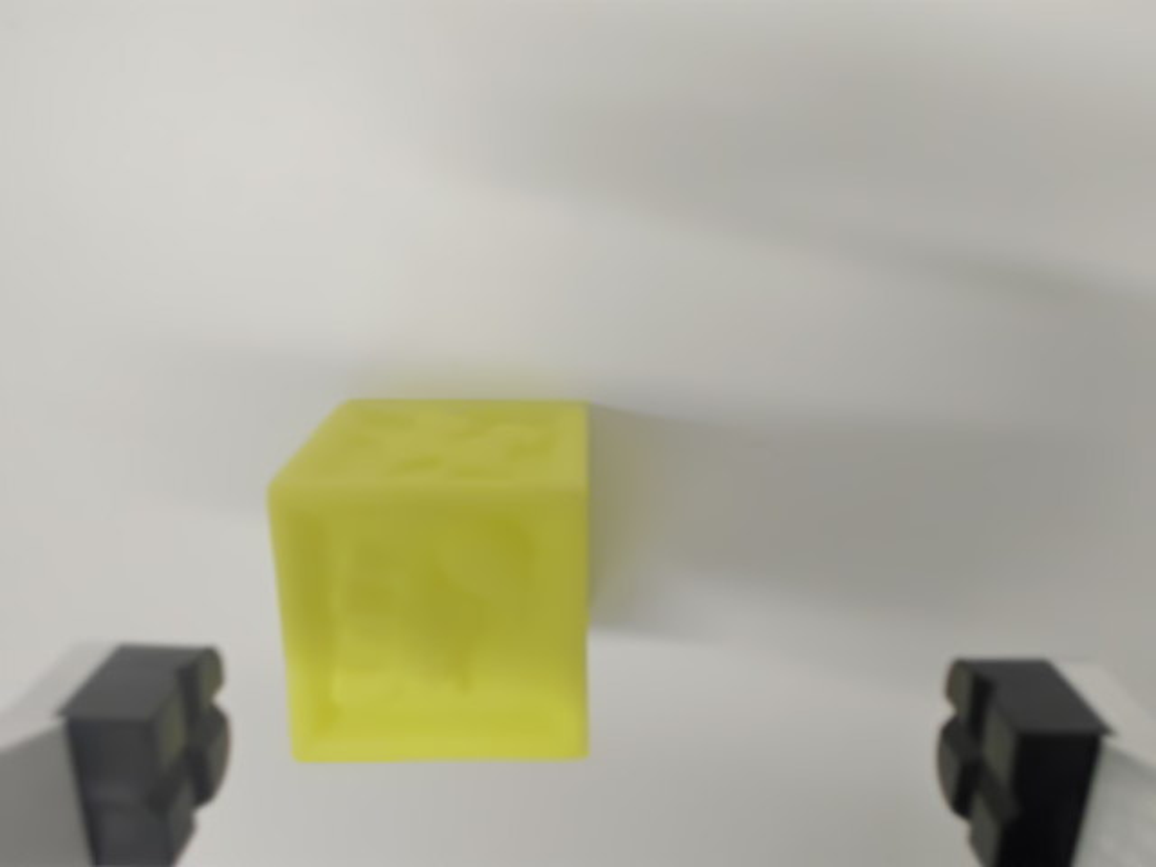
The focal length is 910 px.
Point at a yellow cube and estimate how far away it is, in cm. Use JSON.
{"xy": [427, 519], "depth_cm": 14.6}
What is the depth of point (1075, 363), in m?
0.192
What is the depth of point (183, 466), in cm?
20.2
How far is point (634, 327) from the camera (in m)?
0.191
